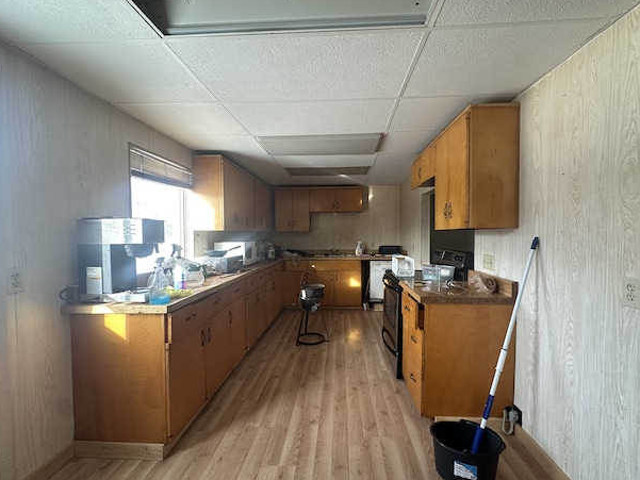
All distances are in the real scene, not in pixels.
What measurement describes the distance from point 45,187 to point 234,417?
1853mm

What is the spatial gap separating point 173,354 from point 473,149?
2277 millimetres

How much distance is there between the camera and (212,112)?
84.8 inches

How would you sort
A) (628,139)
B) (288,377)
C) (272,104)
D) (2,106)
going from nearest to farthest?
(628,139), (2,106), (272,104), (288,377)

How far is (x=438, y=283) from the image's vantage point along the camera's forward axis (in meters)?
2.31

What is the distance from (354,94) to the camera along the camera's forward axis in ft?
6.12

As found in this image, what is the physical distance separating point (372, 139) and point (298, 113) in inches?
33.4

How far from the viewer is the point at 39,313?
159 centimetres

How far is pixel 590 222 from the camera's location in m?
1.34

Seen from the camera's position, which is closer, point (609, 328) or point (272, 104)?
point (609, 328)

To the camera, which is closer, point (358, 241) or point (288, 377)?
point (288, 377)

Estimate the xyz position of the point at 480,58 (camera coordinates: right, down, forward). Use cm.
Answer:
(82, -92, 147)

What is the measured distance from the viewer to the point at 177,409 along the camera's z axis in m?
1.82

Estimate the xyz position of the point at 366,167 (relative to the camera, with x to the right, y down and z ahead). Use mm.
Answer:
(638, -975, 3940)

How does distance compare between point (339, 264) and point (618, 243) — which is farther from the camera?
point (339, 264)

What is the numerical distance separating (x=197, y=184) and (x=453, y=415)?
10.1 feet

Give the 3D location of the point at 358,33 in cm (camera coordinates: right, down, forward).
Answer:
(17, -92, 131)

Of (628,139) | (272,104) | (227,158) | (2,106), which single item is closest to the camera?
(628,139)

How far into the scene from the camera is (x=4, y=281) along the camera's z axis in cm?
143

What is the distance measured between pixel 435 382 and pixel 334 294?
3070mm

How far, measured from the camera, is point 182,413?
188 centimetres

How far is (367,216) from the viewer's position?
18.4 ft

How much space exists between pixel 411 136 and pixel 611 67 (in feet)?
4.93
